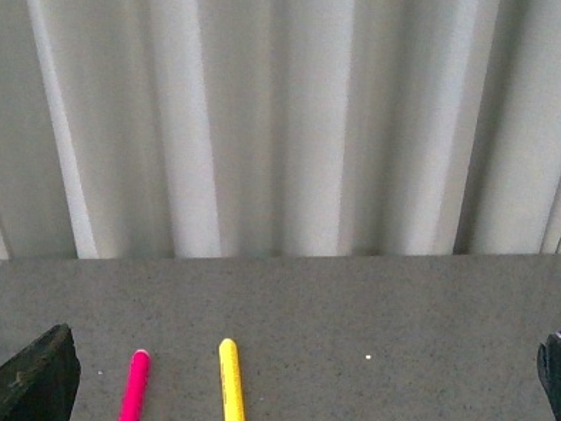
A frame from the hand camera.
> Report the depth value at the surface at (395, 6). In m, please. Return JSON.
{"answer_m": 0.59}
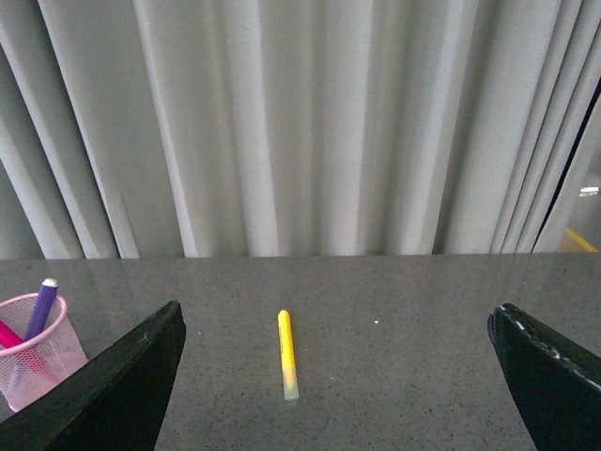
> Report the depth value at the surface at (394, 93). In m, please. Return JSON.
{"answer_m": 0.59}
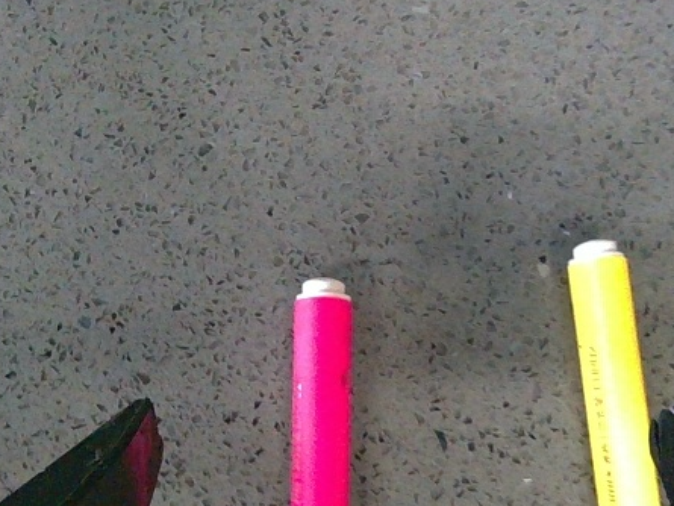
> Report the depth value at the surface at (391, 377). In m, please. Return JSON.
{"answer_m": 0.16}
